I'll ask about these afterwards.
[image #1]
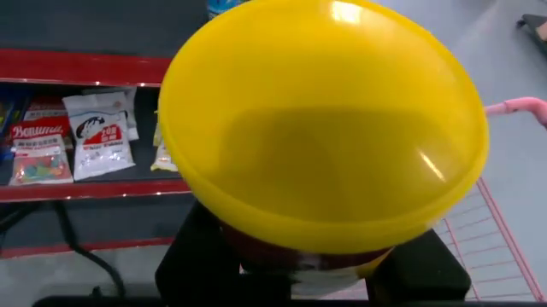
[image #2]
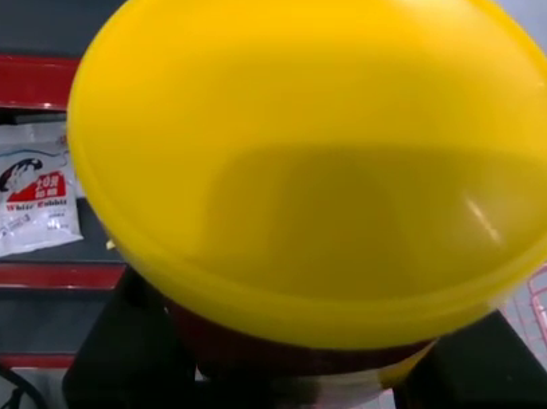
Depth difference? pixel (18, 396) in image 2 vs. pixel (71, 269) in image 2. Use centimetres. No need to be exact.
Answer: Relative to pixel (71, 269) in image 2, pixel (18, 396) in image 2 is further back by 28 cm.
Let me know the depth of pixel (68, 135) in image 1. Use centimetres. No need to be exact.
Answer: The z-distance from the camera to pixel (68, 135) in image 1 is 70 cm.
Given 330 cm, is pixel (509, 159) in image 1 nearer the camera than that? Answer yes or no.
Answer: Yes.
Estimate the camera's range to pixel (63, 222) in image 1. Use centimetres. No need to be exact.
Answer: Relative to the camera, pixel (63, 222) in image 1 sits at a depth of 99 cm.
